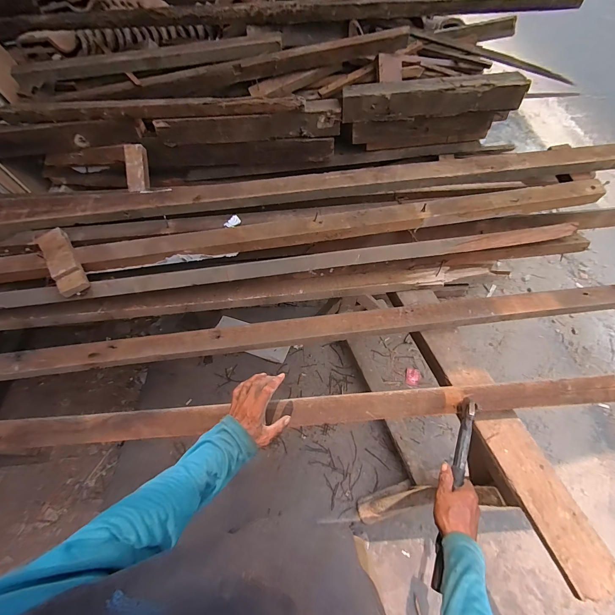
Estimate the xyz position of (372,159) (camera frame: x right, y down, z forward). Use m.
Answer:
(0.262, -0.594, 1.212)

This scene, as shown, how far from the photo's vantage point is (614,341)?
170.5 cm

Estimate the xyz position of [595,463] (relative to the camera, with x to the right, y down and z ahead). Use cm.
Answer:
(128.3, 69.5, 134.9)

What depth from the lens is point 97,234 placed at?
0.870m

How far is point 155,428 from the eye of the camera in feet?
2.164

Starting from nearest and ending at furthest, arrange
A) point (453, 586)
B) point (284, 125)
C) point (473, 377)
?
point (453, 586)
point (473, 377)
point (284, 125)

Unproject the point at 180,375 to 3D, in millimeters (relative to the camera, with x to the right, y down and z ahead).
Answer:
(-665, 356, 1589)

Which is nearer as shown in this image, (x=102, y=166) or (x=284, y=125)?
(x=284, y=125)

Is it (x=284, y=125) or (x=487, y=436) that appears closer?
(x=487, y=436)

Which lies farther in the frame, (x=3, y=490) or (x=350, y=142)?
(x=3, y=490)

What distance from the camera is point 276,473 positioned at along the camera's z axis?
4.270 ft

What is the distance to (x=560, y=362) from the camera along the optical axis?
161.4 cm

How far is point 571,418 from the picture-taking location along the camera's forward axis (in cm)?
144.3

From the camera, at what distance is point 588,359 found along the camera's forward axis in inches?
63.96

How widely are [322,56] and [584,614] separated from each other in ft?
7.326

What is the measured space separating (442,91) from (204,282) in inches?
38.50

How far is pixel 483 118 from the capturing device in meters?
1.072

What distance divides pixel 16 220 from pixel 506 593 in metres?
2.030

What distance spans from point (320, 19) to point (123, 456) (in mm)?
1936

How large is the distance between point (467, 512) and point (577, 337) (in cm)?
172.1

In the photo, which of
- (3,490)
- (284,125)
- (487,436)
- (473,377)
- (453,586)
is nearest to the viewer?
(453,586)

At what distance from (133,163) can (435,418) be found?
156.4cm

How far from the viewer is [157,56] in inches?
42.96
